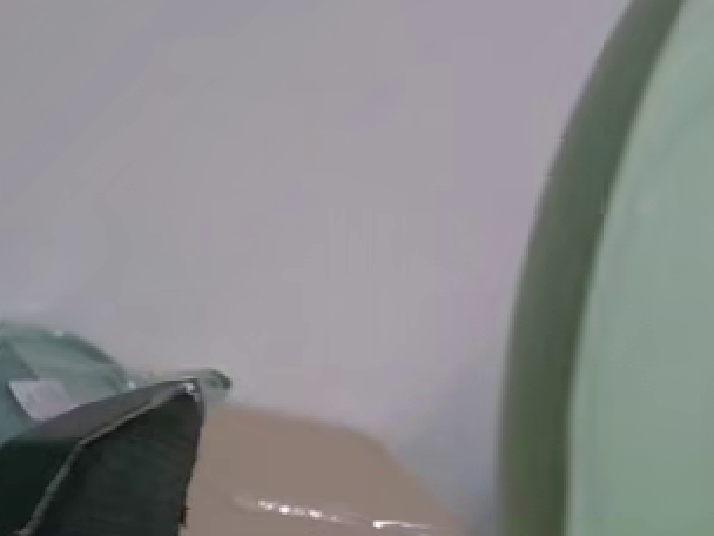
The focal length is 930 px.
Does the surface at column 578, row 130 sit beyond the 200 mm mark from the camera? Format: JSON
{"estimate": false}
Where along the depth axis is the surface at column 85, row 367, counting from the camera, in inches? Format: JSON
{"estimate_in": 22.7}
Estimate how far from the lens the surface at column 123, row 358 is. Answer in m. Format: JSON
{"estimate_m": 0.637}
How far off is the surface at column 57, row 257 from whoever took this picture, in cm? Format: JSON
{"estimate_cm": 56.7}
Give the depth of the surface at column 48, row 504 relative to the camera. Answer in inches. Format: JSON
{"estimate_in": 2.7}
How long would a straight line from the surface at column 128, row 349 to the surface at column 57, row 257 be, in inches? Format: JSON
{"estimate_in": 3.7}
